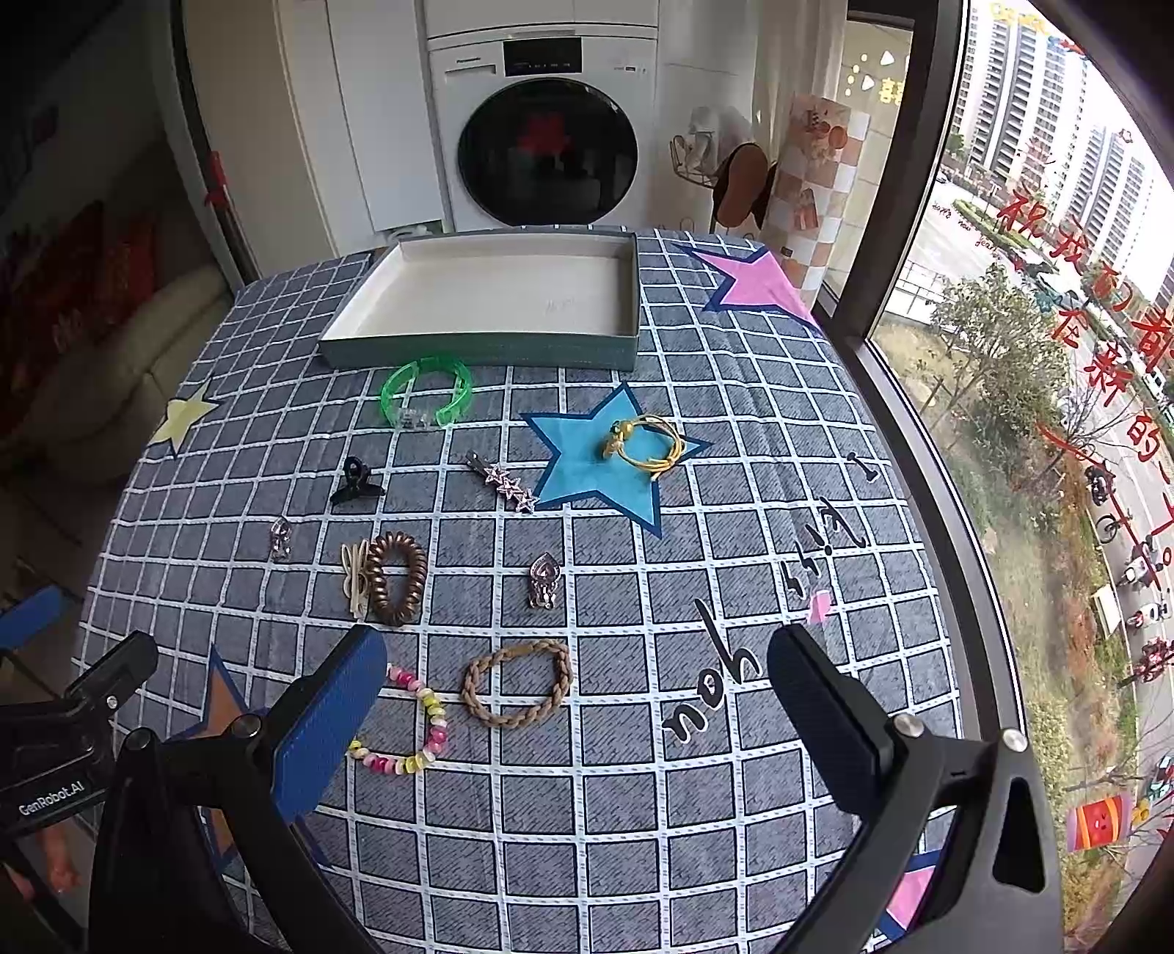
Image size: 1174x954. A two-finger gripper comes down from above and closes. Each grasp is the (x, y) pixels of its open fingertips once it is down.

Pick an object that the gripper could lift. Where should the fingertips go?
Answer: [[506, 628], [535, 743]]

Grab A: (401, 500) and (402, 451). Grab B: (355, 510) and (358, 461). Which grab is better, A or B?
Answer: B

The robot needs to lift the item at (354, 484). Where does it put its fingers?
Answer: [[357, 519], [360, 453]]

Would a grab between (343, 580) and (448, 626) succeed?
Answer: Yes

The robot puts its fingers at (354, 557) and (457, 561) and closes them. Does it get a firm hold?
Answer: Yes

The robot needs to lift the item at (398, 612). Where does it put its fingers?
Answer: [[357, 583], [446, 580]]

